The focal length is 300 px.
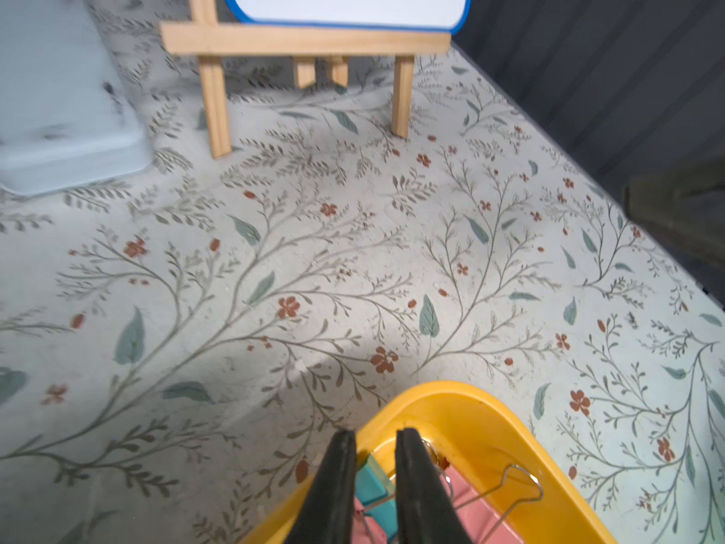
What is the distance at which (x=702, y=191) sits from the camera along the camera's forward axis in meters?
0.10

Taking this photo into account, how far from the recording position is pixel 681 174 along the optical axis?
0.10 meters

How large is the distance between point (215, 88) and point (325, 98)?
131 mm

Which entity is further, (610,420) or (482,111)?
(482,111)

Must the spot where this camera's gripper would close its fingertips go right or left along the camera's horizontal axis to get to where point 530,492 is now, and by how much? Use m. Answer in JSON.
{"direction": "right", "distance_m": 0.082}

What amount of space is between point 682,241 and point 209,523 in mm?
232

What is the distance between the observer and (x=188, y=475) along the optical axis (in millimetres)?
160

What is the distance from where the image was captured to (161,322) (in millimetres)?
190

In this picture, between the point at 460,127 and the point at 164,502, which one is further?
the point at 460,127

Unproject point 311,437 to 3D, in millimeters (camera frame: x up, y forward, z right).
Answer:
(-91, 181, -30)

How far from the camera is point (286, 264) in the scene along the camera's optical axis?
228mm

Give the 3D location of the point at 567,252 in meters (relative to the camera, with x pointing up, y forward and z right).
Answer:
(0.019, 0.311, 0.213)

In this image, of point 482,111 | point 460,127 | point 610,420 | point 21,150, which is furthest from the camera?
point 482,111

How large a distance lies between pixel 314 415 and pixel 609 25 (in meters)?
0.54

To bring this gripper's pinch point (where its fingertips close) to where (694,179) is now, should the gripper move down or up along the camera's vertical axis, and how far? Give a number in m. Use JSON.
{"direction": "up", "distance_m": 0.080}

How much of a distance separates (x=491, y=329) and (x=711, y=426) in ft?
0.70

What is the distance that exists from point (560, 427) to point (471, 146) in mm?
280

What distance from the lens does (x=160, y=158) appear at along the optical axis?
24.4cm

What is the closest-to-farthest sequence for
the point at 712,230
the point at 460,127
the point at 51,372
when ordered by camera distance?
the point at 712,230 → the point at 51,372 → the point at 460,127

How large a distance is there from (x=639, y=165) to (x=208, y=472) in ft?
1.88

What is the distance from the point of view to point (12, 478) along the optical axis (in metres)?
0.14

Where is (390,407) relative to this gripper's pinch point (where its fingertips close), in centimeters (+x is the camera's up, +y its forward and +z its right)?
(-0.6, 4.0, 1.0)

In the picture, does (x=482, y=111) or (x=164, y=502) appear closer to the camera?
(x=164, y=502)

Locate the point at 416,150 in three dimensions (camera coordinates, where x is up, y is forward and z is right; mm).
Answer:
(122, 326, 58)

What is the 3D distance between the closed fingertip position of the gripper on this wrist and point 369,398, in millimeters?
107

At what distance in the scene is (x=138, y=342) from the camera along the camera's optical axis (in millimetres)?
182

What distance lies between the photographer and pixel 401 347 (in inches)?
8.68
